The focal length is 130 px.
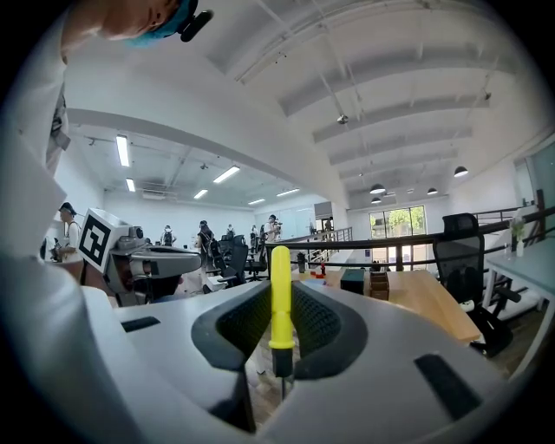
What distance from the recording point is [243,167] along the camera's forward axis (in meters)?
4.617

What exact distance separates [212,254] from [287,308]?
121.62 inches

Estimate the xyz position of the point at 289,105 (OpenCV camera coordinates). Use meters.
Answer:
(0.181, -2.408, 2.308)

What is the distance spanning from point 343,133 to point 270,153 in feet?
8.309

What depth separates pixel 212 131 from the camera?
50.28 inches

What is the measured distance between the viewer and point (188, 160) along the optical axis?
137.35 inches

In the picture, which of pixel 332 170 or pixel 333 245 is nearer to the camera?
pixel 333 245

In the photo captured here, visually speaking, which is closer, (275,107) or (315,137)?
(275,107)

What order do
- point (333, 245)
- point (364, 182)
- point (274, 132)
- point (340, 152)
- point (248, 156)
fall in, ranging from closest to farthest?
point (333, 245) → point (248, 156) → point (274, 132) → point (340, 152) → point (364, 182)

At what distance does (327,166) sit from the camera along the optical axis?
4449 mm

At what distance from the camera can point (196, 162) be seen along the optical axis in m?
3.706

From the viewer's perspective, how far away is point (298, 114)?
2656 millimetres

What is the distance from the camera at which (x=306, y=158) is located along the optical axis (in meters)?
3.120

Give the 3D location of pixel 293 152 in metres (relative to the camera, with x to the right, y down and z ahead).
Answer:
(0.274, -1.388, 2.628)

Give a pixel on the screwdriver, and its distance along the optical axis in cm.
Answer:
(281, 285), 10.6 cm

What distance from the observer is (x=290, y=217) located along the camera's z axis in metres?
6.161

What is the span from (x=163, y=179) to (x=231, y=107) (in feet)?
16.315

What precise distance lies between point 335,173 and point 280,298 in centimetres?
588.9
